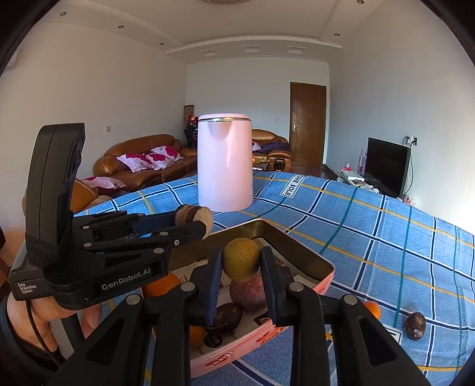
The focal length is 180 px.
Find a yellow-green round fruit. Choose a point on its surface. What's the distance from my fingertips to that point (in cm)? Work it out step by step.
Where the fingertips would meet: pixel (241, 254), depth ≈ 12.9 cm
Yellow-green round fruit: pixel (241, 251), depth ≈ 11.1 cm
Forward = object depth - fingertip depth = 11.1 - 12.9 = -1.8 cm
Right of the fingertips ≈ 0.0 cm
Down from the fingertips ≈ -0.8 cm
Distance = √(forward² + right² + down²) = √((-1.8)² + 0.0² + (-0.8)²) = 2.0 cm
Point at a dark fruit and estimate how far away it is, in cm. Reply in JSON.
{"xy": [228, 315], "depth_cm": 14.9}
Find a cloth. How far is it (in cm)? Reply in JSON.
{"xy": [376, 260], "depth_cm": 23.6}
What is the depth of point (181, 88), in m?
3.649
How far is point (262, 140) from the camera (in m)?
3.582
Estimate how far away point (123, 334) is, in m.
0.042
